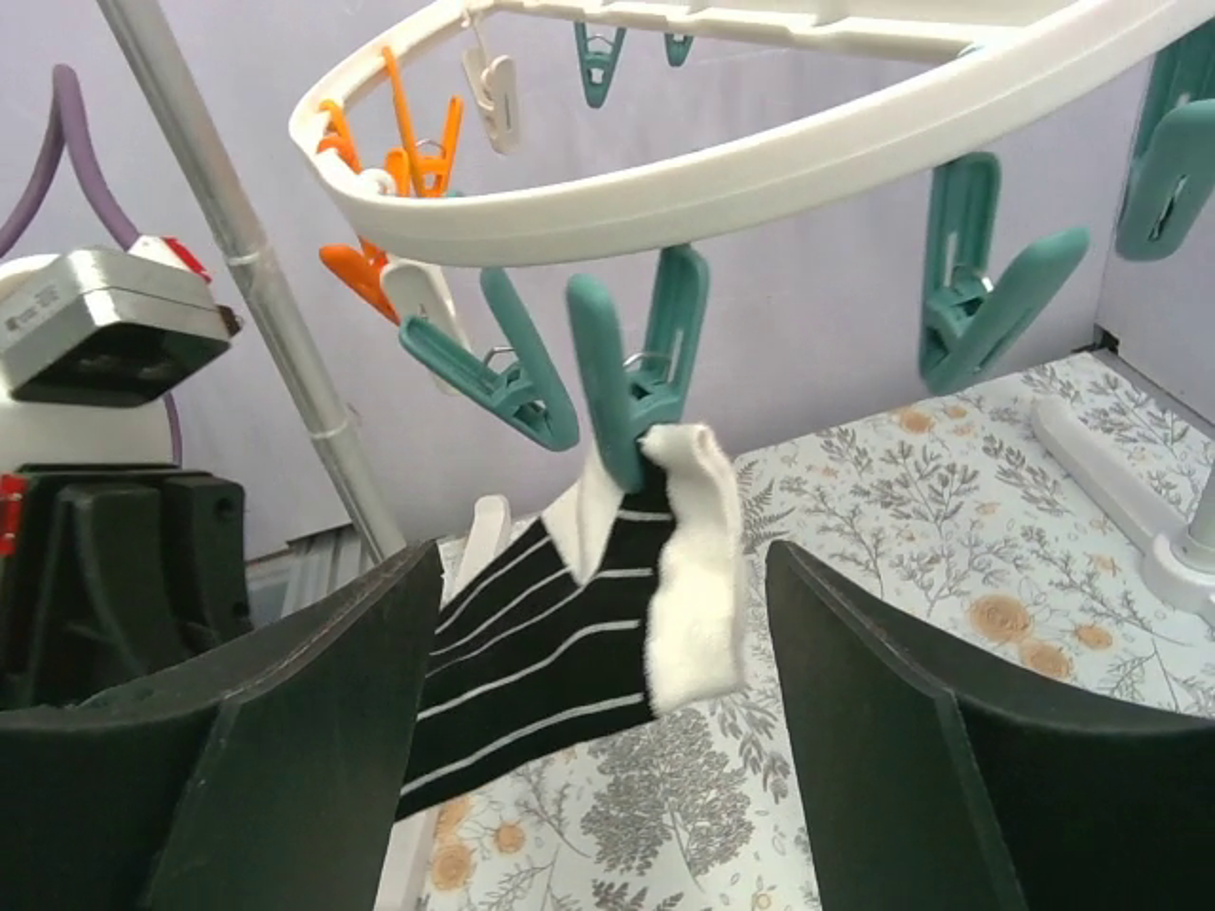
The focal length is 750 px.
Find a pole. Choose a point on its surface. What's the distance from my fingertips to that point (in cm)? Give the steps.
Where the fingertips would meet: pixel (601, 559), depth ≈ 14.9 cm
Pole: pixel (141, 29), depth ≈ 27.6 cm
Forward = object depth - fingertip depth = 27.6 - 14.9 = 12.7 cm
Right of the fingertips ≈ -17.3 cm
Down from the fingertips ≈ -18.2 cm
Straight-line distance = √(forward² + right² + down²) = √(12.7² + (-17.3)² + (-18.2)²) = 28.1 cm
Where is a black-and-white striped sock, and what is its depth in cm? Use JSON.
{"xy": [600, 625], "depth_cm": 16.4}
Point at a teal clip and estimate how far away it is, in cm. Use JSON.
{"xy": [963, 188], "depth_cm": 14.6}
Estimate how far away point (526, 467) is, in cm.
71.3
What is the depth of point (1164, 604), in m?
0.49
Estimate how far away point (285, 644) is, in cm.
9.2
